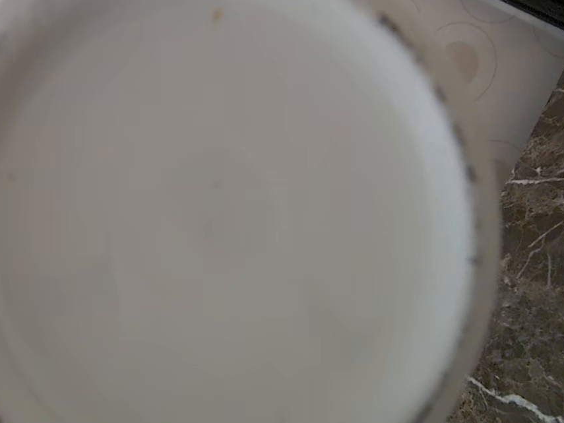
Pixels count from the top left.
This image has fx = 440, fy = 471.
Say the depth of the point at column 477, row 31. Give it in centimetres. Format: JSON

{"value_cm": 66.6}

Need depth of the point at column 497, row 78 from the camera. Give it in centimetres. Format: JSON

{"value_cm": 67.7}

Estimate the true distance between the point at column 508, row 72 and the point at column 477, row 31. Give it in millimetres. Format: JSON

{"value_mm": 68}

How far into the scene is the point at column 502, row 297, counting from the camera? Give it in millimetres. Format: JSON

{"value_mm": 544}

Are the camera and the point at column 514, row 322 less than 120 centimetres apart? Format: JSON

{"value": true}

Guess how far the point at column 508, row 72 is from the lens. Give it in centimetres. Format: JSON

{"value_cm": 67.8}

